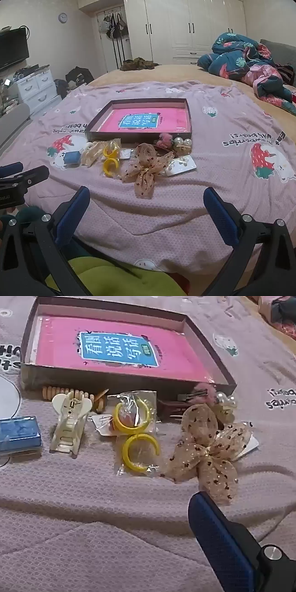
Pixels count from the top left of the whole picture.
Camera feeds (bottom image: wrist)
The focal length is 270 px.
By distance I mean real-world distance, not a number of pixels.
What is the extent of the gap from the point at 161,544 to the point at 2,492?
149mm

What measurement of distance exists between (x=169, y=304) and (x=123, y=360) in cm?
31.8

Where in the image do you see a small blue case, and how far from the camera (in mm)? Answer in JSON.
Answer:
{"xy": [18, 435], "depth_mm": 226}

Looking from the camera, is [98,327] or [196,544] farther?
[98,327]

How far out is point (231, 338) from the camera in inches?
21.93

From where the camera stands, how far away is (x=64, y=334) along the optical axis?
0.403 meters

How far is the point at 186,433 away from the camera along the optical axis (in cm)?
29.9

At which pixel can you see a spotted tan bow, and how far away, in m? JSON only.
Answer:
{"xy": [208, 450], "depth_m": 0.299}

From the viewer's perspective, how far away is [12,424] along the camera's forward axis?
0.230m

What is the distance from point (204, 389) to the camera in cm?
34.5

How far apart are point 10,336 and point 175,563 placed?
38.8cm

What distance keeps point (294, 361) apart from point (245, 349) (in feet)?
0.617

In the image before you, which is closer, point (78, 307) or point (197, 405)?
point (197, 405)

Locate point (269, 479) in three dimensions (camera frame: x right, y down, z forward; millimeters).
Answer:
(159, 47, 320)

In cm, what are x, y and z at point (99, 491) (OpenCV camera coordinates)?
(-4.3, 4.4, 24.2)

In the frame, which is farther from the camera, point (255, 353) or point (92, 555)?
point (255, 353)

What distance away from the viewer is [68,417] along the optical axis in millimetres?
253

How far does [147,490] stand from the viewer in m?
0.258

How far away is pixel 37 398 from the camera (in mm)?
302

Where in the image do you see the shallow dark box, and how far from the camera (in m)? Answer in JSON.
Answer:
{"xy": [121, 343], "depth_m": 0.425}
